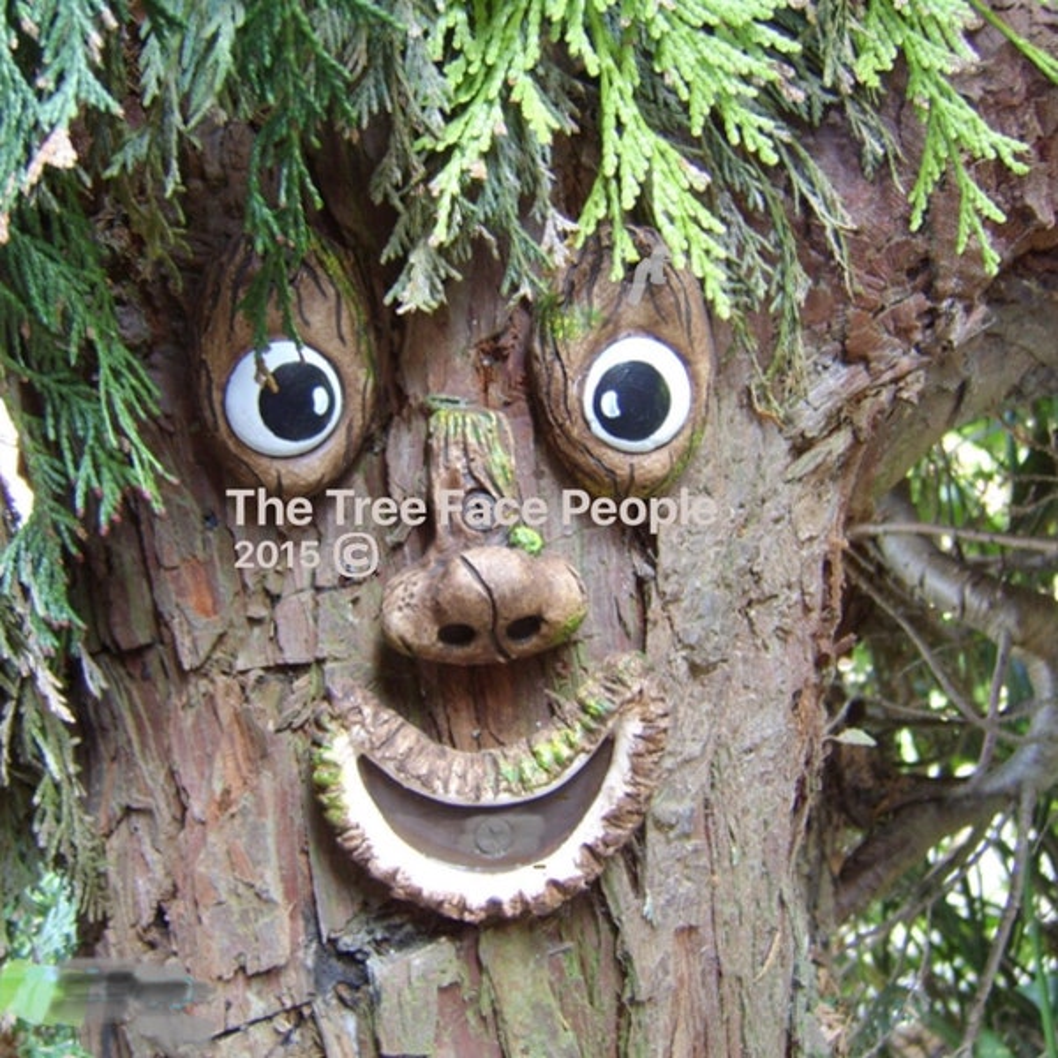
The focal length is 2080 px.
Judging by the image, how wide do you think the white eyeball at pixel <283, 399> is? Answer in a sentence.
I'd estimate 6.0 centimeters.

How long is the smiling mouth, measured along its longest visible side? Tell me briefly.
16.8 centimeters.

Give me the depth of the smiling mouth. Tell me briefly.
Depth: 107.1 centimeters.

Across, is the tree face sculpture bigger than 33 centimeters?
No.

